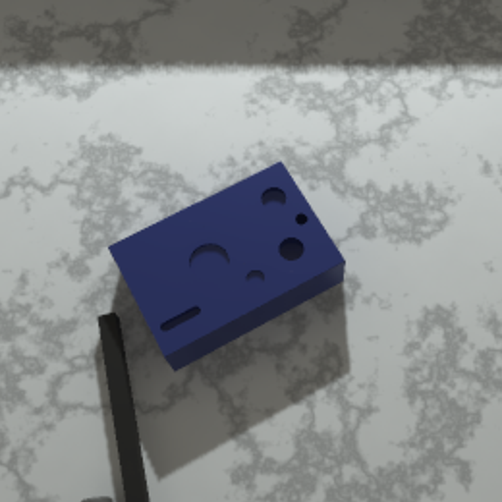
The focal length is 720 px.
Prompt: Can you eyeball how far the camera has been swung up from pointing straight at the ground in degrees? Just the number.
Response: 24

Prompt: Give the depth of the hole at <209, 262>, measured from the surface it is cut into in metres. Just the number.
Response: 0.003

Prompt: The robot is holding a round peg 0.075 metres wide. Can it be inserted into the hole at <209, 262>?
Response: No.

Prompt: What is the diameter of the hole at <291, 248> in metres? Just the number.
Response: 0.023

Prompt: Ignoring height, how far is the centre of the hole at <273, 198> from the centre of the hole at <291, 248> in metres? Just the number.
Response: 0.054

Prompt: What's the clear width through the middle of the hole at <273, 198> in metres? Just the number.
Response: 0.023

